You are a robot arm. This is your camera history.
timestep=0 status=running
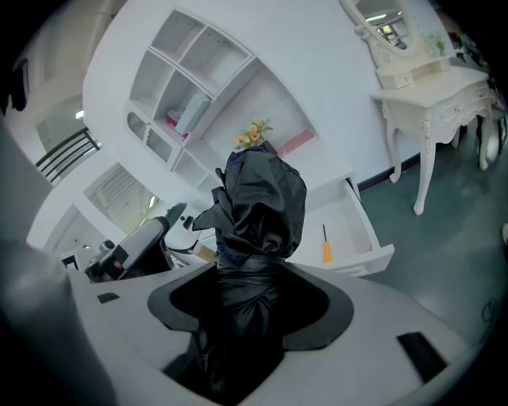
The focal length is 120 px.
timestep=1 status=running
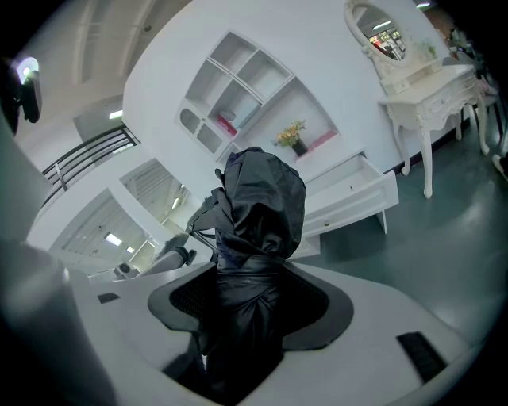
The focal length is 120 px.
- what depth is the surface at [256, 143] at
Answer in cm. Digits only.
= 111.4
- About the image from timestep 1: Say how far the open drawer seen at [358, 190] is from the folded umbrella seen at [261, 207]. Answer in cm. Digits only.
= 42.0
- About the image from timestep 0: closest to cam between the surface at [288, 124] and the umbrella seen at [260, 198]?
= umbrella seen at [260, 198]
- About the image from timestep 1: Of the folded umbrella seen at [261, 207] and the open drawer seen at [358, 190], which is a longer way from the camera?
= open drawer
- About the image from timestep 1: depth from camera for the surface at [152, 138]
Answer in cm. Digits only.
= 144.0
